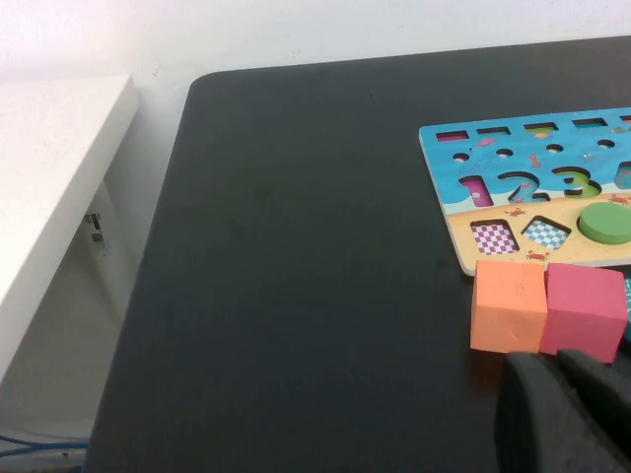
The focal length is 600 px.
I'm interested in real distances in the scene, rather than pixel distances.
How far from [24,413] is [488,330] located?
2.171ft

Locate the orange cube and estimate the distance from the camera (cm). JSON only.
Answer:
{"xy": [510, 307], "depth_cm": 32.0}

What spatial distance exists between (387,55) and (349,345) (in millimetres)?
422

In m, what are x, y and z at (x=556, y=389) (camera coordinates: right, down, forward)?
(0.037, 0.023, 0.095)

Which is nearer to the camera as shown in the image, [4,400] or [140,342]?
[140,342]

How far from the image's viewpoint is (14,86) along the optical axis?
0.64 meters

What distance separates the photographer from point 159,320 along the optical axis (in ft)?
1.22

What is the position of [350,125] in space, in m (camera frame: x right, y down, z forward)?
(0.030, -0.108, 0.554)

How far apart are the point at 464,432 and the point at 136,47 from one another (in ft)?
1.74

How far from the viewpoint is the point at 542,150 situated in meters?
0.50

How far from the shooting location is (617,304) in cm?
31.5

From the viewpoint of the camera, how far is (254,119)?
22.69 inches

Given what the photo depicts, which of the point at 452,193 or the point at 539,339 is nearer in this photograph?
the point at 539,339

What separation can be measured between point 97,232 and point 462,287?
0.44 m

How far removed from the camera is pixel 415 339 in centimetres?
35.2

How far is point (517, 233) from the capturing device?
0.42 metres

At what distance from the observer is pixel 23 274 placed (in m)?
0.41

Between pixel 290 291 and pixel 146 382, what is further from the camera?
pixel 290 291
